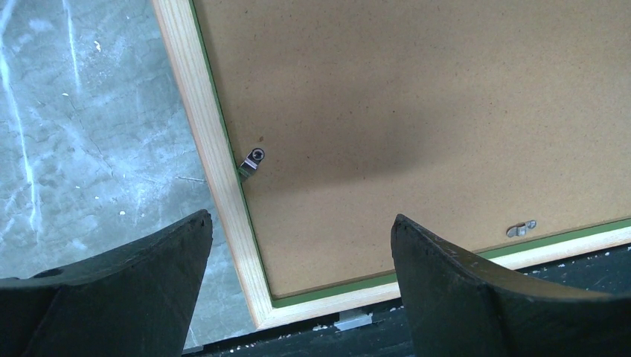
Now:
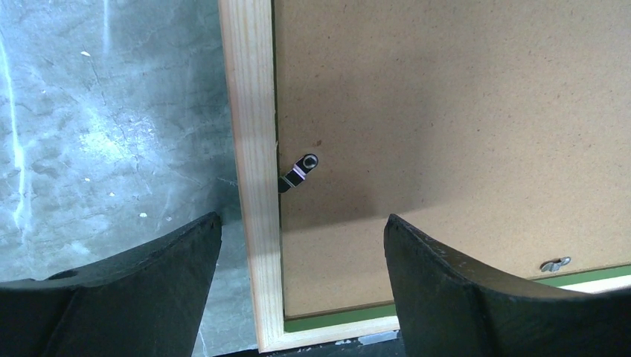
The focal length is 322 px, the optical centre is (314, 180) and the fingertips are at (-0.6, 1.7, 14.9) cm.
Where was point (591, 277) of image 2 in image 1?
[562, 238]
